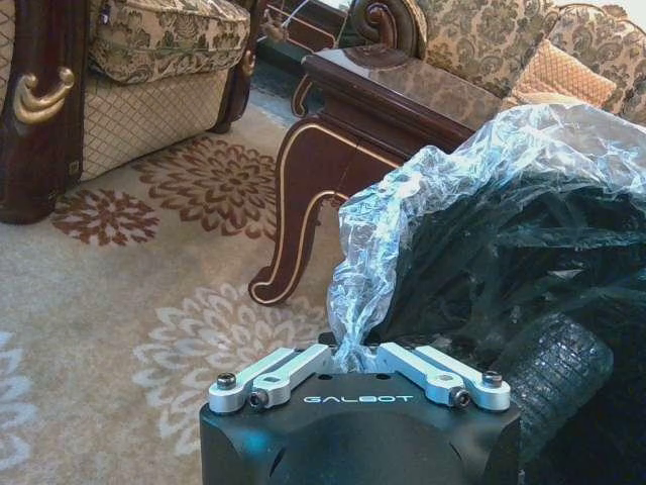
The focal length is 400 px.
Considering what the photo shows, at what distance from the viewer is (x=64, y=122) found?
0.731m

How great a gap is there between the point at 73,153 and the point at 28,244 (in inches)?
7.79

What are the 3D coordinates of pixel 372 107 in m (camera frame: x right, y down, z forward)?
(0.072, -0.207, 0.588)

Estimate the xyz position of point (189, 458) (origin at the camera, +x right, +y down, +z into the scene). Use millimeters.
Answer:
(-192, 300, 564)

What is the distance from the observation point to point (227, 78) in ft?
4.237

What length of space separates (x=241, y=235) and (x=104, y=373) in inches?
19.30

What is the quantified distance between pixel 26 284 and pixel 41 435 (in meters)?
0.286

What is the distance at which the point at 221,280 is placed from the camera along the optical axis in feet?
2.869

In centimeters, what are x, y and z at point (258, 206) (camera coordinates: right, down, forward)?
(-19.2, -12.1, 117.3)

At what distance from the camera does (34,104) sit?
25.56 inches

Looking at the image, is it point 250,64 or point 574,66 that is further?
point 574,66

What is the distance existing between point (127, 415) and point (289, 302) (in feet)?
1.320

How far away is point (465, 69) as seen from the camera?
2071 millimetres

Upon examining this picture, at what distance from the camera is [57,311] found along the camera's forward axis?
0.664 meters

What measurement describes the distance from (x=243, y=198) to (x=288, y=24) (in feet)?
3.484

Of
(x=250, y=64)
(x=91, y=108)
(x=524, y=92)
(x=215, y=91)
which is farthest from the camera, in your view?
(x=524, y=92)

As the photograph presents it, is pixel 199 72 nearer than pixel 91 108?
No

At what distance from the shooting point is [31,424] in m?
0.524

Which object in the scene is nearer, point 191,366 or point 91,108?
point 191,366

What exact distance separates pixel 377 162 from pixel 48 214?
69.0 centimetres

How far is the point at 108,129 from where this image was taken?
0.872 meters

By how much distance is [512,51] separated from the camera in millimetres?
2010

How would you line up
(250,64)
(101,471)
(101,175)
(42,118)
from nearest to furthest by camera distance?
(101,471) → (42,118) → (101,175) → (250,64)
